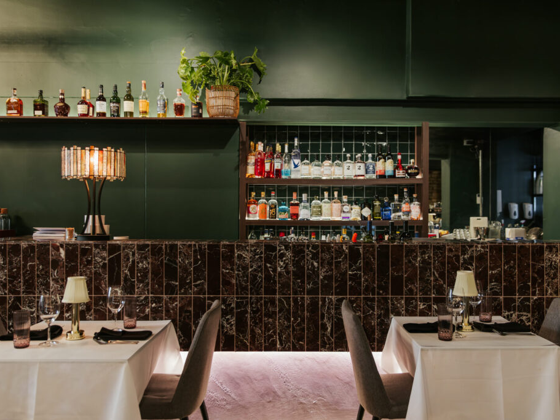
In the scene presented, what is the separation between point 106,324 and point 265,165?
2371 millimetres

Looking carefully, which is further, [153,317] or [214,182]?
[214,182]

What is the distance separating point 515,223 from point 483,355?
5228mm

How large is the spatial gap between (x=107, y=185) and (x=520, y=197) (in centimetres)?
543

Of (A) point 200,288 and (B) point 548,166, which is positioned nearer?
(A) point 200,288

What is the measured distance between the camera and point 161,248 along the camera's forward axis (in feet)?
10.6

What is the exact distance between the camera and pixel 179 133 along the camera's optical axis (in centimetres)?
442

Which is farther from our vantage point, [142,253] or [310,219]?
[310,219]

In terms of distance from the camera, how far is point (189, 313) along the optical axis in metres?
3.21

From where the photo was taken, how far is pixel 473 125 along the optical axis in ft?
14.8

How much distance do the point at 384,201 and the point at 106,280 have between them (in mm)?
2710

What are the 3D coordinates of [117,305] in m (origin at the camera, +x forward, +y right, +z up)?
(2.26, -0.78, -0.46)

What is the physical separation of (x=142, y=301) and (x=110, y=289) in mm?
982

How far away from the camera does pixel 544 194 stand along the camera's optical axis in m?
4.57

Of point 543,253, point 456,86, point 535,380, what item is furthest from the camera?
point 456,86

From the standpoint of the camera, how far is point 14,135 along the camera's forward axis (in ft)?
14.5

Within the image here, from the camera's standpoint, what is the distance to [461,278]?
7.57 ft

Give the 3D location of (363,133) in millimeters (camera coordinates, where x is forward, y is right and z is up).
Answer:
(4842, 869, 798)

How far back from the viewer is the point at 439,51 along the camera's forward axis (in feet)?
14.0

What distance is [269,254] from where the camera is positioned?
3220 millimetres

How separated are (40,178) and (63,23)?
1.47 meters

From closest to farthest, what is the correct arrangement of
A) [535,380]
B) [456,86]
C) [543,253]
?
[535,380]
[543,253]
[456,86]

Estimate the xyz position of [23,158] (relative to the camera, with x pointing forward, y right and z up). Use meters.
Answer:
(4.44, -2.42, 0.48)
